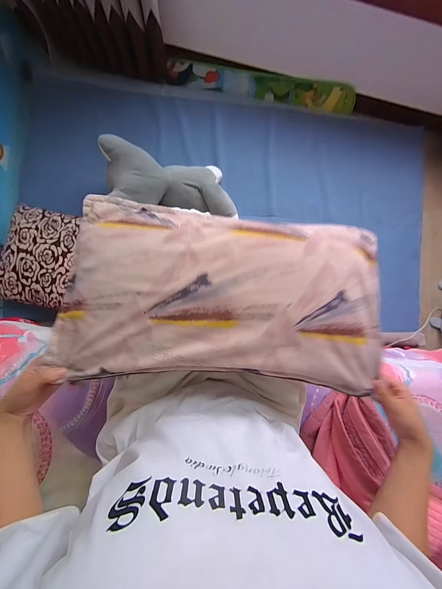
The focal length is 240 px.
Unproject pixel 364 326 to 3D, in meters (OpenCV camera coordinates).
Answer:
(0.275, 0.061, 0.454)

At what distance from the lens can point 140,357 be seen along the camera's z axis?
401mm

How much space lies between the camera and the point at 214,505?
0.240 m

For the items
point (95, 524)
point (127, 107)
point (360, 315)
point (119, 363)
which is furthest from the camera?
point (127, 107)

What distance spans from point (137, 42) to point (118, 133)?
1.200ft

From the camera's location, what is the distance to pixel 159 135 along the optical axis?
1.145 metres

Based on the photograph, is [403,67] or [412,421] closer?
[412,421]

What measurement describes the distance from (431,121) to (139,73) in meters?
1.598

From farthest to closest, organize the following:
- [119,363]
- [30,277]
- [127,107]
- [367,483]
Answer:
[127,107] → [30,277] → [367,483] → [119,363]

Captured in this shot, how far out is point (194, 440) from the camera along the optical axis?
13.68 inches

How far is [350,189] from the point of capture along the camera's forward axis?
1.255m

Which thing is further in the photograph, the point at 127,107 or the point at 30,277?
the point at 127,107

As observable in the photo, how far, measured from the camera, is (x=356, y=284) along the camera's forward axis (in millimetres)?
458

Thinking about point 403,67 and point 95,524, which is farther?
point 403,67

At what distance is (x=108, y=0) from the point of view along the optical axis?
89.6 centimetres

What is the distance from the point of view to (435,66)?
113.7 cm

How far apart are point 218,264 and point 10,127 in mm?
1413

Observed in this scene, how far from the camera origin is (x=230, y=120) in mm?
1175

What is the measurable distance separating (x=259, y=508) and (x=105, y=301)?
351 millimetres

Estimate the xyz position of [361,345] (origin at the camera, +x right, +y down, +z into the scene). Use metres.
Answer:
(0.258, 0.094, 0.438)

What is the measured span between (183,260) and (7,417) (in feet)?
1.312

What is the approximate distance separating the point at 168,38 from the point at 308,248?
4.456 feet

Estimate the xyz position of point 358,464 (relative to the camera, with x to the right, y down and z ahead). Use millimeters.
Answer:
(332, 410, 572)
